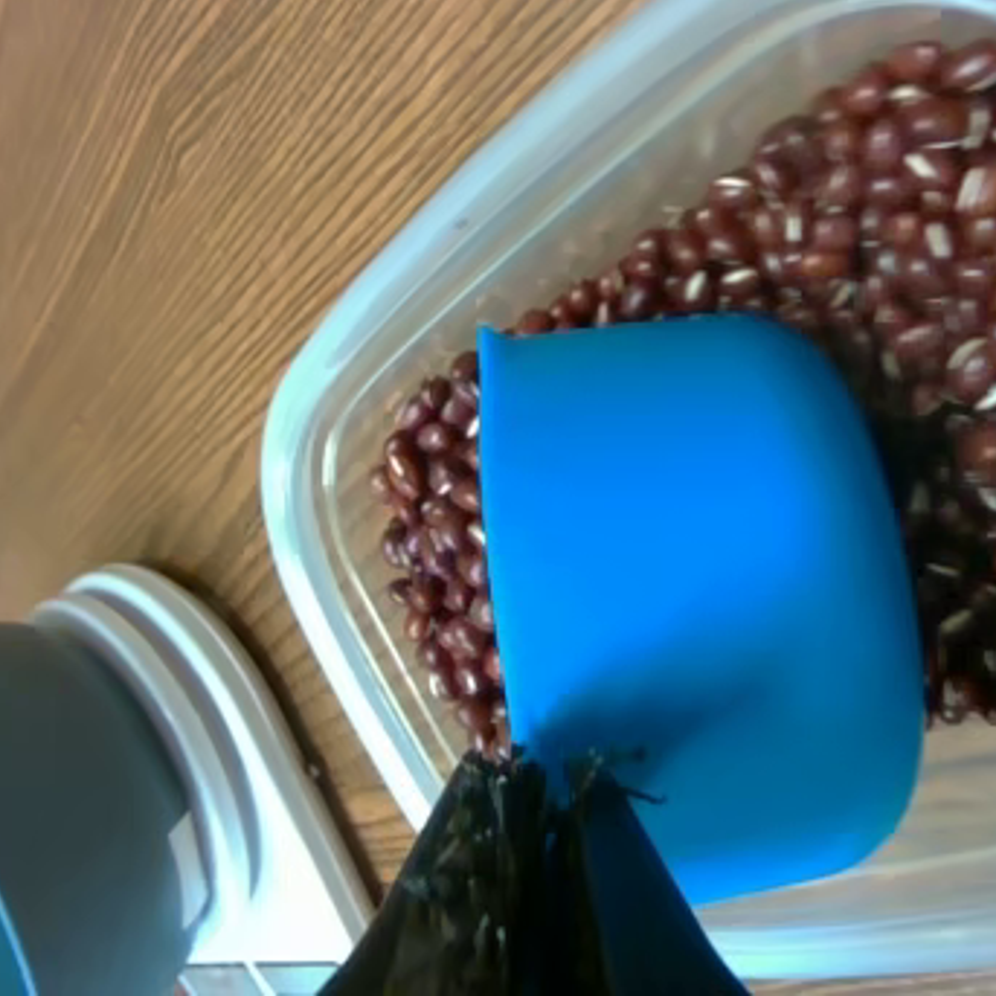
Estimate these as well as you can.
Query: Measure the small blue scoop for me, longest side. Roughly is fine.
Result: 7 centimeters
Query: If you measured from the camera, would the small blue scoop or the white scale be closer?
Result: The small blue scoop
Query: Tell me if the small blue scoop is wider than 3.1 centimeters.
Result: Yes
